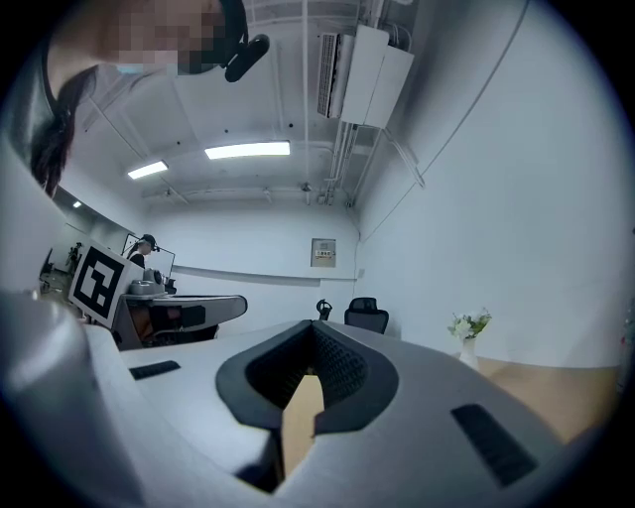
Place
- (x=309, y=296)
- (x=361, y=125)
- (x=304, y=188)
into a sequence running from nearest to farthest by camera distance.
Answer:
(x=361, y=125)
(x=304, y=188)
(x=309, y=296)

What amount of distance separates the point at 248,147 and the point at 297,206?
1.588m

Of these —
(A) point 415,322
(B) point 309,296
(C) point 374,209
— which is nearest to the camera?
(A) point 415,322

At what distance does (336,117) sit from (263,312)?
3.095m

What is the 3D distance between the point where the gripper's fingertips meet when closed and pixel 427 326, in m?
1.384

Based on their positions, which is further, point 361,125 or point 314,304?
point 314,304

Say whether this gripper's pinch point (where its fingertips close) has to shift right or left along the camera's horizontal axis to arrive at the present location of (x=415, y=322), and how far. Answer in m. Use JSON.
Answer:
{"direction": "right", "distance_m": 0.913}

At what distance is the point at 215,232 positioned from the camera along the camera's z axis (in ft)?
9.193

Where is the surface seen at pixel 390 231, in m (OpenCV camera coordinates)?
(0.924, -0.222, 1.707)

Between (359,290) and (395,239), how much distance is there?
1298 millimetres

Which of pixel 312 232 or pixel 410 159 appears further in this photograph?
pixel 312 232

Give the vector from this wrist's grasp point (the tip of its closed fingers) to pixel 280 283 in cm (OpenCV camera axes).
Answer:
(-63.0, 56.2, 255.4)

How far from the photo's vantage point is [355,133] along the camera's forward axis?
5.493ft

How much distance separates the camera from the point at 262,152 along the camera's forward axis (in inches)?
66.38

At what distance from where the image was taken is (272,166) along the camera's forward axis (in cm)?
245.6

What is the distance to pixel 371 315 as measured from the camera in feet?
4.834

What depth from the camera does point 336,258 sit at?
2.773 meters

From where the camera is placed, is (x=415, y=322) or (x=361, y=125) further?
(x=361, y=125)

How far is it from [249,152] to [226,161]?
1024 mm

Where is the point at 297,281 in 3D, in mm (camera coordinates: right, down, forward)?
(-327, 578, 2684)

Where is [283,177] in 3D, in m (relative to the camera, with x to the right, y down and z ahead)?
(-0.617, -1.414, 2.703)

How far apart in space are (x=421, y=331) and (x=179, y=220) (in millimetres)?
4786

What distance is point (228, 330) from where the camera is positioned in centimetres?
240.0

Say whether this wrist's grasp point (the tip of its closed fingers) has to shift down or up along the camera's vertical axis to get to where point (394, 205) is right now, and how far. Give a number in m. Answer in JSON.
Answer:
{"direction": "up", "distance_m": 0.572}

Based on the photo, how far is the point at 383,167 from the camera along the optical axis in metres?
1.819

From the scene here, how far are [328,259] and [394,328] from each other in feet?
5.332

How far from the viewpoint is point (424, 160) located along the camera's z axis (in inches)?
40.62
